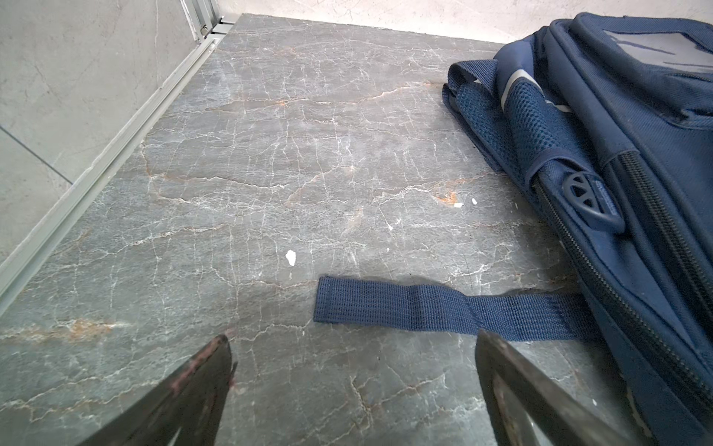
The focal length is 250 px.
**How far does the camera sit from the spot at (567, 69), in cm? Number only.**
19.5

**Depth reading at the spot at (238, 298), in cm? Number only.**
14.9

**The spot at (176, 80): more than 50 cm from the lens or not? Answer yes or no.**
No.

**The spot at (460, 249) vs the spot at (324, 410): is the first one nearer the camera? Answer yes or no.**
No.

**Estimate the distance that separates the spot at (567, 69) and the spot at (176, 80). Give it in cm. Number only.**
36.6

**Measure the spot at (460, 249) to the spot at (75, 389), straight line. Give it in cm. Number only.**
22.3

**Less than 27 cm from the camera: is that where the spot at (153, 297) is? Answer yes or no.**
Yes.

